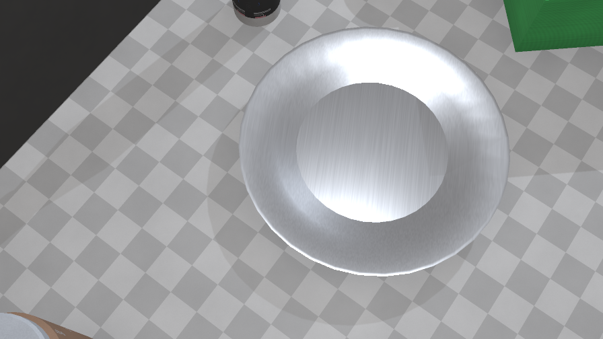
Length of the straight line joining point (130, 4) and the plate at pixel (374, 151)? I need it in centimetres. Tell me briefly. Around 65.7 cm, point to point.
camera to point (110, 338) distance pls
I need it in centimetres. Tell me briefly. Looks like 55.2 cm.
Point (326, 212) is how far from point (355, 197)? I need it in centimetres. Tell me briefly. roughly 3.1 cm
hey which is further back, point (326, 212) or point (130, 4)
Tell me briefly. Probably point (130, 4).
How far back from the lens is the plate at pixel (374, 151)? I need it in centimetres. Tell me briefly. I'd estimate 60.9 cm.
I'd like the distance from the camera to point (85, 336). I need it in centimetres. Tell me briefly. Estimated at 51.4 cm.
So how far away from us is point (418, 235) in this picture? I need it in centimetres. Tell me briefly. 57.3 cm.
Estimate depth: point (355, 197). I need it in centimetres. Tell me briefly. Approximately 59.3 cm.
